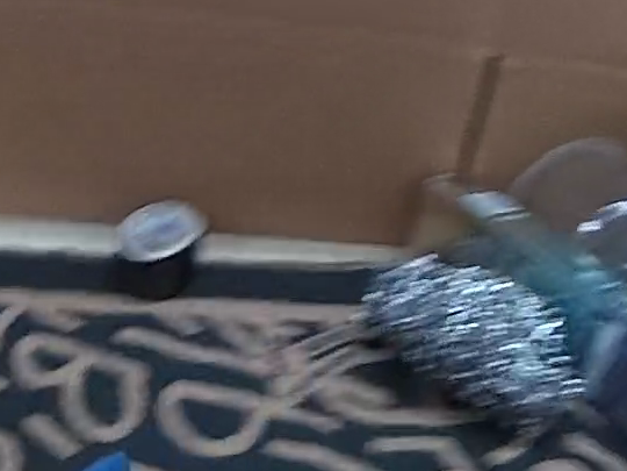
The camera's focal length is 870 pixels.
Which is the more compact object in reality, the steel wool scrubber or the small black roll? the small black roll
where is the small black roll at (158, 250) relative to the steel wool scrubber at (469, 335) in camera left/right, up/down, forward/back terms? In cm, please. 11.0 centimetres to the left, 2.7 centimetres up and 2.6 centimetres forward
